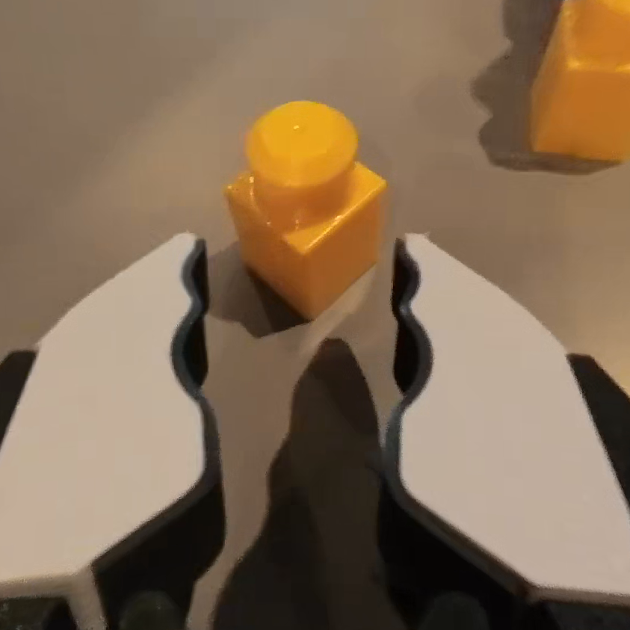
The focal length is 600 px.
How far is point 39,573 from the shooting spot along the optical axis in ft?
0.208

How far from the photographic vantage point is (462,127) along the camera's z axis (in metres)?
0.214

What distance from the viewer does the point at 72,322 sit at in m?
0.098

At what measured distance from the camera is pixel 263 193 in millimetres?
145

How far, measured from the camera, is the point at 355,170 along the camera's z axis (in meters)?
0.158

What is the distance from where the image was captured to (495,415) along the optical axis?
84 millimetres

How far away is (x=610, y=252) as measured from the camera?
189 millimetres

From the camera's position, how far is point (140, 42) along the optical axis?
0.791 ft
